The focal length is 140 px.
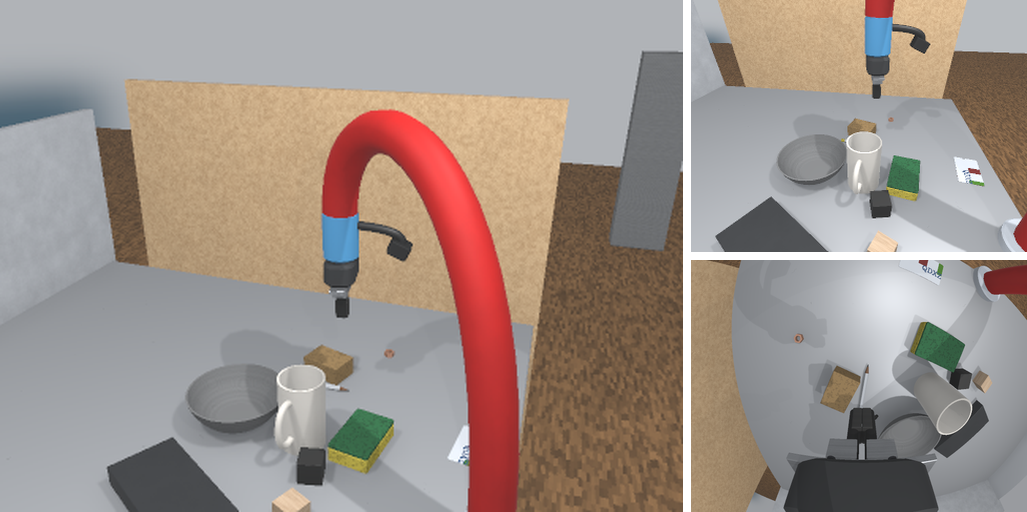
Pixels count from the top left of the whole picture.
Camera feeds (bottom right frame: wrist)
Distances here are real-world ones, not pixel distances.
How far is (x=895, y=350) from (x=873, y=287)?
124mm

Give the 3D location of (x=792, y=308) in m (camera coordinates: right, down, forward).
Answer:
(-0.126, -0.147, 0.212)

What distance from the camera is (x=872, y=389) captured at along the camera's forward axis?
279 mm

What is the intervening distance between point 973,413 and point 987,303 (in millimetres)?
284

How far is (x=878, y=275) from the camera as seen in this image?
0.187 metres

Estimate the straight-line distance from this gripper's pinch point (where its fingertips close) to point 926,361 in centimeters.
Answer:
19.4

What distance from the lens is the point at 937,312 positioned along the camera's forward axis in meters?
0.210

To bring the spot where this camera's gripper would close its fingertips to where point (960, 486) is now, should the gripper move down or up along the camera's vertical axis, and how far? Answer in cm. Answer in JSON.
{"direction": "down", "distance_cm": 62.9}

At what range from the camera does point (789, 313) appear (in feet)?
0.707

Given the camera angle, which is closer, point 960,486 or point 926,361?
point 926,361

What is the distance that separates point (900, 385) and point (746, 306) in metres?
0.388

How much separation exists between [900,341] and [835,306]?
0.437 feet

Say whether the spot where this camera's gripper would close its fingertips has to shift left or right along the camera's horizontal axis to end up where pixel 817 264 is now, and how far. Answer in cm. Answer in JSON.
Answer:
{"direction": "left", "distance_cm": 8.0}

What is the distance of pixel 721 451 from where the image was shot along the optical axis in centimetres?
30.8

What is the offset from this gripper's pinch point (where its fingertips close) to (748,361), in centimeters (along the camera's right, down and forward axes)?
(-26.8, -8.7, 12.1)

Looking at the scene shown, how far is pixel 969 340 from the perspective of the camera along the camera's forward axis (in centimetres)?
22.7

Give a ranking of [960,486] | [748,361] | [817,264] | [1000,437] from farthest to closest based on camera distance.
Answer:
[960,486], [1000,437], [748,361], [817,264]

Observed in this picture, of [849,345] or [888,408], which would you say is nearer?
[849,345]

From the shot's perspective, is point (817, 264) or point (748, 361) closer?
point (817, 264)

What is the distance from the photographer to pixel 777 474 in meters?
0.470

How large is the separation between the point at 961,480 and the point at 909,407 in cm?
74.1

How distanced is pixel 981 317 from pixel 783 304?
42.7cm

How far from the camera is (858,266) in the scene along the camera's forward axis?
0.181 m

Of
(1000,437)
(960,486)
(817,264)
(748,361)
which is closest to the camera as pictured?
(817,264)

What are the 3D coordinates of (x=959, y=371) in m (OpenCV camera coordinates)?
(0.211, -0.030, 0.237)

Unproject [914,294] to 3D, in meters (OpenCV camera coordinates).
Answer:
(0.099, -0.166, 0.199)

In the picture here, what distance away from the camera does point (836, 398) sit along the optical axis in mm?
250
